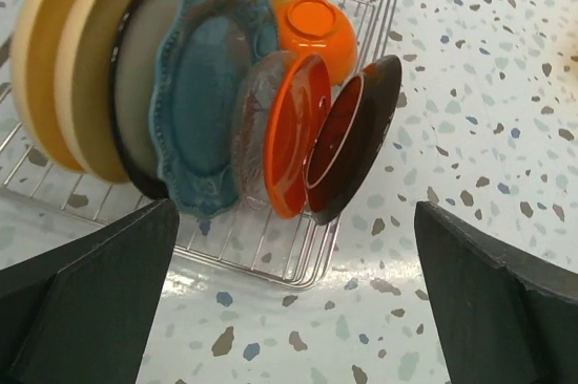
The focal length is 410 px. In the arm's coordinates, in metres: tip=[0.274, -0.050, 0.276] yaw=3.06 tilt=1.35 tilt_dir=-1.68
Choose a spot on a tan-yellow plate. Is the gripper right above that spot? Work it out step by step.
Tan-yellow plate: at (99, 7)
Where the gripper would land: (269, 304)
Gap right in the image ~ -0.122 m
Gap up in the image ~ 0.148 m
Image right, in the arm's axes = (cos(yaw), sin(yaw)) = (cos(3.06), sin(3.06)) = (-0.997, 0.082)
Image up, in the arm's axes = (-sin(yaw), cos(yaw)) = (-0.082, -0.997)
Move = gap right * image right + gap up * image up = -0.122 * (-0.997, 0.082) + 0.148 * (-0.082, -0.997) = (0.109, -0.158) m
Target = tip + move = (0.274, -0.050) + (0.109, -0.158) = (0.383, -0.208) m
Length of the move = sqrt(0.109**2 + (-0.158)**2) = 0.192 m
Lined up (within 0.02 m)? 0.192 >= 0.02, so no
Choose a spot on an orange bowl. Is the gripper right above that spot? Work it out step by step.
Orange bowl: at (314, 27)
Where the gripper would land: (269, 304)
Gap right in the image ~ 0.030 m
Gap up in the image ~ 0.259 m
Image right, in the arm's axes = (cos(yaw), sin(yaw)) = (cos(3.06), sin(3.06)) = (-0.997, 0.082)
Image up, in the arm's axes = (-sin(yaw), cos(yaw)) = (-0.082, -0.997)
Move = gap right * image right + gap up * image up = 0.030 * (-0.997, 0.082) + 0.259 * (-0.082, -0.997) = (-0.051, -0.256) m
Target = tip + move = (0.274, -0.050) + (-0.051, -0.256) = (0.223, -0.306) m
Length of the move = sqrt((-0.051)**2 + (-0.256)**2) = 0.261 m
Lined up (within 0.02 m)? 0.261 >= 0.02, so no
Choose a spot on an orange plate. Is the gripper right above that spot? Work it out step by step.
Orange plate: at (303, 102)
Where the gripper would land: (269, 304)
Gap right in the image ~ 0.017 m
Gap up in the image ~ 0.150 m
Image right, in the arm's axes = (cos(yaw), sin(yaw)) = (cos(3.06), sin(3.06)) = (-0.997, 0.082)
Image up, in the arm's axes = (-sin(yaw), cos(yaw)) = (-0.082, -0.997)
Move = gap right * image right + gap up * image up = 0.017 * (-0.997, 0.082) + 0.150 * (-0.082, -0.997) = (-0.029, -0.148) m
Target = tip + move = (0.274, -0.050) + (-0.029, -0.148) = (0.245, -0.198) m
Length of the move = sqrt((-0.029)**2 + (-0.148)**2) = 0.151 m
Lined up (within 0.02 m)? 0.151 >= 0.02, so no
